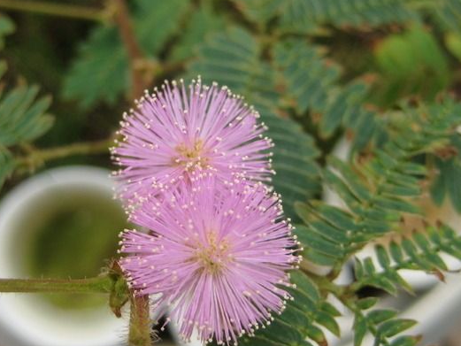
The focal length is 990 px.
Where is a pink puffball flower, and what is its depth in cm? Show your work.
Position in the image: (211, 257)
Edges: (123, 233), (288, 279)
Span in the image = sqrt((288 - 123)^2 + (279 - 233)^2) = 171 px
Actual span ≈ 2.0 cm
Distance = focal length * actual span / span in the image = 990 * 2.0 / 171 = 11.6 cm
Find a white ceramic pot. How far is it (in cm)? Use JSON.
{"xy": [12, 265], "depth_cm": 17.0}
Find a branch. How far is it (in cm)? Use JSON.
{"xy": [16, 286], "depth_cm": 11.5}
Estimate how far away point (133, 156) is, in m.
0.12
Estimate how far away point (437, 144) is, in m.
0.13
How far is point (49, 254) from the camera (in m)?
0.18
